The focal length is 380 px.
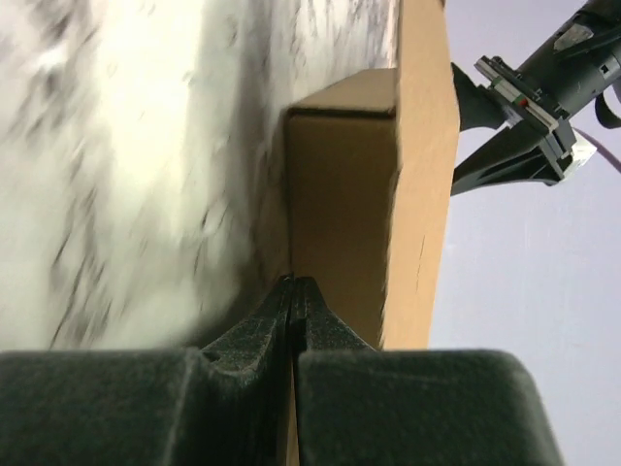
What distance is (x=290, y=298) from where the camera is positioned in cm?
11.6

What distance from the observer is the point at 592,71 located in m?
0.264

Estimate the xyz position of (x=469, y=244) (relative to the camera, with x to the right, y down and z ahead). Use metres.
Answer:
(0.265, 0.016, 0.643)

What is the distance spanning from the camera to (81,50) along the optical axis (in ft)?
0.199

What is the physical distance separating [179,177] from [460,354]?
0.075 meters

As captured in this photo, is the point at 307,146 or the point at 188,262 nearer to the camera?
the point at 188,262

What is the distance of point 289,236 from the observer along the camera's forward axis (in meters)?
0.171

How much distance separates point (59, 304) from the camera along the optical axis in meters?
0.063

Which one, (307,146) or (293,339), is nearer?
(293,339)

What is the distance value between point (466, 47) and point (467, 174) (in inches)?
19.80

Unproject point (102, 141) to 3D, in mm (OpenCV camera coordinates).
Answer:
(-37, -17, 67)

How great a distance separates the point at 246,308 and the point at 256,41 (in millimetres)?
89

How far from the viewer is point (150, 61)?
0.076 m

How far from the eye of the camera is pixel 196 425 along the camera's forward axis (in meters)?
0.033

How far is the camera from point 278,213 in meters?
0.156

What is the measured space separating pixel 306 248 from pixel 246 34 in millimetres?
88

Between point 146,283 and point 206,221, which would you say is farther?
point 206,221

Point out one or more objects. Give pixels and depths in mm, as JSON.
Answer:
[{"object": "upright wall", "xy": [340, 184], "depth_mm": 150}]
